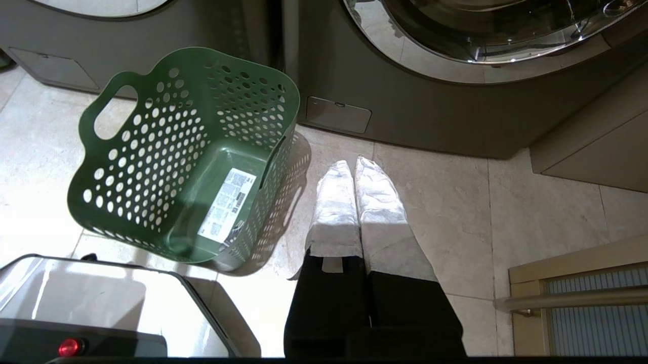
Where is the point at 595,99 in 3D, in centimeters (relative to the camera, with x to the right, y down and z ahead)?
(57.7, -17.2, 70.2)

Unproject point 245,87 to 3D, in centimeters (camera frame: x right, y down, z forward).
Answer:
(-17.3, -20.0, 70.9)

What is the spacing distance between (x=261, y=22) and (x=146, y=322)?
23.10 inches

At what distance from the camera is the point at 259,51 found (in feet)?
2.432

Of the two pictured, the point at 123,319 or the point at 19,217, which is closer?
the point at 123,319

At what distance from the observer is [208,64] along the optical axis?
0.671 m

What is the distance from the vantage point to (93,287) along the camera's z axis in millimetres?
508

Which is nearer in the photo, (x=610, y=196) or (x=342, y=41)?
(x=342, y=41)

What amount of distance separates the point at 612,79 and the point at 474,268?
0.493 meters

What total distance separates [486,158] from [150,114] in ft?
2.804

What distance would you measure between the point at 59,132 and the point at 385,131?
0.889 m

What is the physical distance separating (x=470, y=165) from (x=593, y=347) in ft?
1.632

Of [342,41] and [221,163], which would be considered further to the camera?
[221,163]

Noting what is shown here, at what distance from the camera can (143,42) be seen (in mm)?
725

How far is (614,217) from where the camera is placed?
0.892 m

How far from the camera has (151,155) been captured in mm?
669

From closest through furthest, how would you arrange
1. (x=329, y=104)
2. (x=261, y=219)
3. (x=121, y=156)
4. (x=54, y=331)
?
(x=54, y=331)
(x=121, y=156)
(x=261, y=219)
(x=329, y=104)

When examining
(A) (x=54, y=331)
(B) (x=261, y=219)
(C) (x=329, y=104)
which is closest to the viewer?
(A) (x=54, y=331)

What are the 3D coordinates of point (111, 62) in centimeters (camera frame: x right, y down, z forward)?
(-52.2, -28.7, 79.9)

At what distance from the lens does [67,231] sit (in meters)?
0.792

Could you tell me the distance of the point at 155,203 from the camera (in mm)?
723

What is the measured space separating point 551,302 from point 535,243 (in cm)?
32.0

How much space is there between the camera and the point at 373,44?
611mm
